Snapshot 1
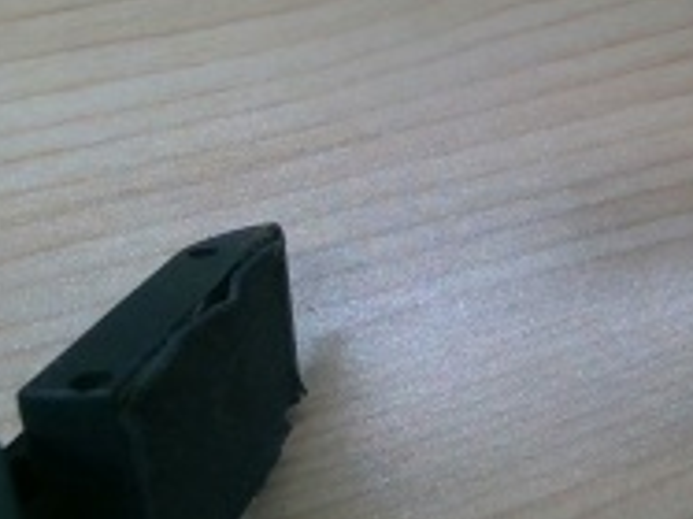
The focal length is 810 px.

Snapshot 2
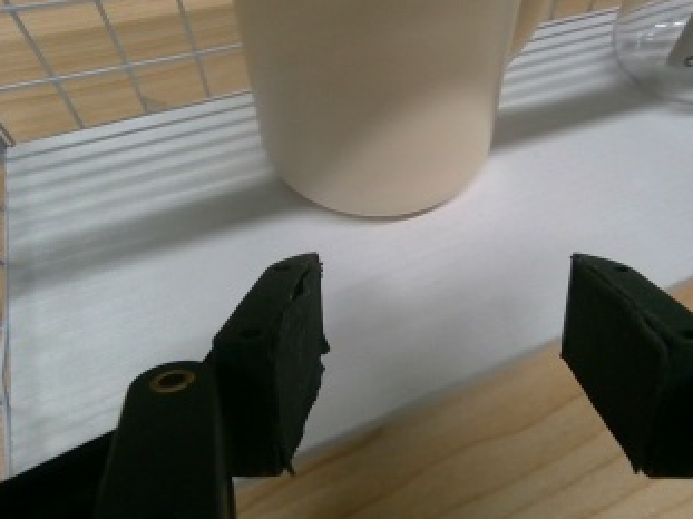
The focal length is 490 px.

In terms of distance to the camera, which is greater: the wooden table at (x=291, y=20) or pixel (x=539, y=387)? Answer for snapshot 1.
the wooden table at (x=291, y=20)

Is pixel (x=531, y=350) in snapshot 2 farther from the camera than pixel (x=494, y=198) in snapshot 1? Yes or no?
yes

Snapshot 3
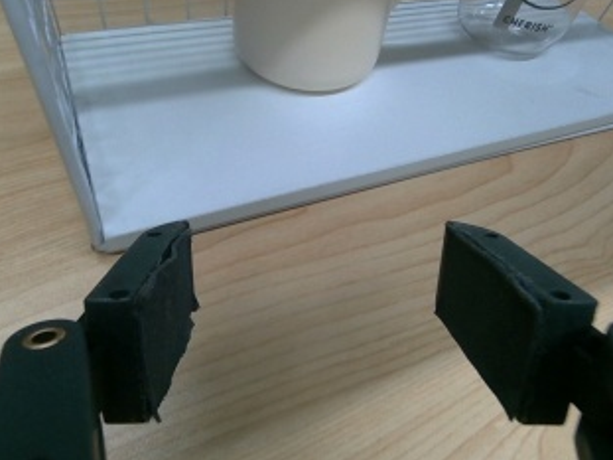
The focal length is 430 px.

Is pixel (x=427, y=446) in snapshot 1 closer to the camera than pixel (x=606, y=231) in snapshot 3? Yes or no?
yes

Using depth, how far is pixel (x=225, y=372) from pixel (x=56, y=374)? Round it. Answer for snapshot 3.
roughly 10 cm

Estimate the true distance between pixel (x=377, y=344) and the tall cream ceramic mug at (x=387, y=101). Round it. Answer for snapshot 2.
roughly 7 cm

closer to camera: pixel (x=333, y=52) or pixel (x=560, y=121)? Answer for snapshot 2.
pixel (x=333, y=52)

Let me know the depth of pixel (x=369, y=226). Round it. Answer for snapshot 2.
roughly 17 cm

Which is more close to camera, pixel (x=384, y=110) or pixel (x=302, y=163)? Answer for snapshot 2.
pixel (x=384, y=110)

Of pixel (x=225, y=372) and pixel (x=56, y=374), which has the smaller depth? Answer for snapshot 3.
pixel (x=56, y=374)

